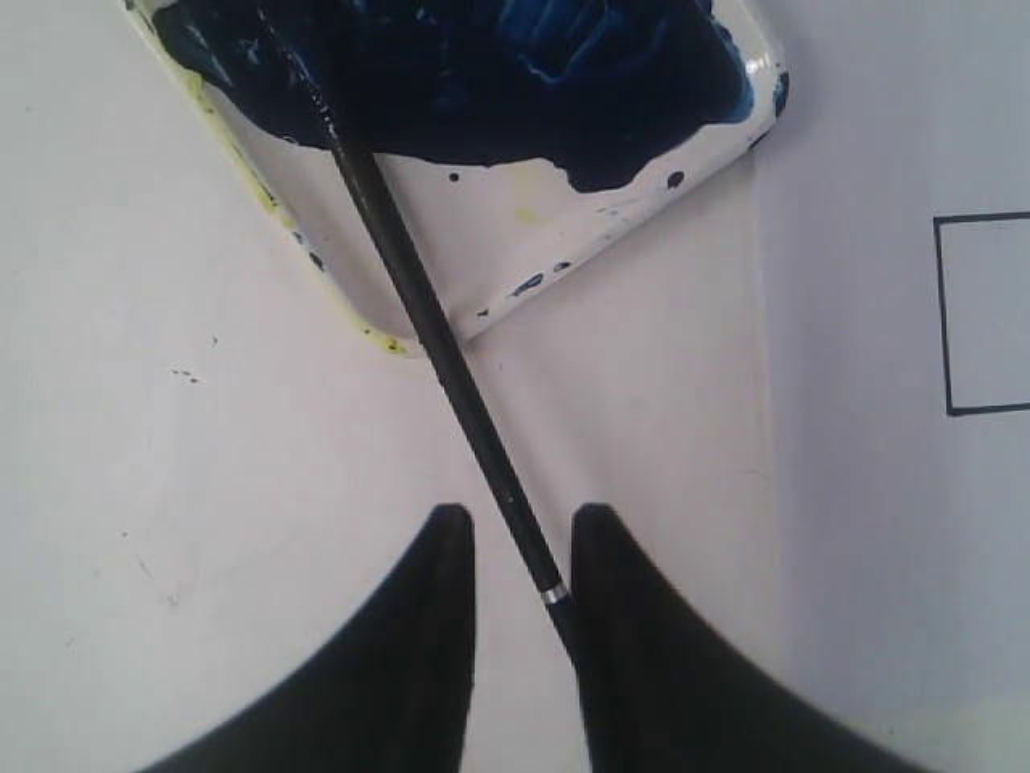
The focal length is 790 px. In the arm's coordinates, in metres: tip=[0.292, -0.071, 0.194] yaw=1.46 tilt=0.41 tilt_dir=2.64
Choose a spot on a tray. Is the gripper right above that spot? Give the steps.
Tray: pixel (502, 226)
Spot straight below the gripper: (440, 444)
Gap right in the image: about 0.022 m
Gap up in the image: about 0.082 m
Image right, in the arm's axes = (cos(yaw), sin(yaw)) = (cos(1.46), sin(1.46)) = (0.111, 0.994)
Image up, in the arm's axes = (-sin(yaw), cos(yaw)) = (-0.994, 0.111)
Move = gap right * image right + gap up * image up = 0.022 * (0.111, 0.994) + 0.082 * (-0.994, 0.111) = (-0.079, 0.031) m
Goal = tip + move = (0.292, -0.071) + (-0.079, 0.031) = (0.213, -0.040) m
Length of the move = sqrt((-0.079)^2 + 0.031^2) = 0.085 m
Lined up (within 0.02 m)? 0.085 >= 0.02, so no
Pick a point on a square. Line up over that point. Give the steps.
Square: pixel (982, 248)
Spot straight below the gripper: (440, 444)
Gap right in the image: about 0.219 m
Gap up in the image: about 0.077 m
Image right, in the arm's axes = (cos(yaw), sin(yaw)) = (cos(1.46), sin(1.46)) = (0.111, 0.994)
Image up, in the arm's axes = (-sin(yaw), cos(yaw)) = (-0.994, 0.111)
Move = gap right * image right + gap up * image up = 0.219 * (0.111, 0.994) + 0.077 * (-0.994, 0.111) = (-0.052, 0.226) m
Goal = tip + move = (0.292, -0.071) + (-0.052, 0.226) = (0.240, 0.155) m
Length of the move = sqrt((-0.052)^2 + 0.226^2) = 0.232 m
Lined up before moving (within 0.02 m)? 0.232 >= 0.02, so no
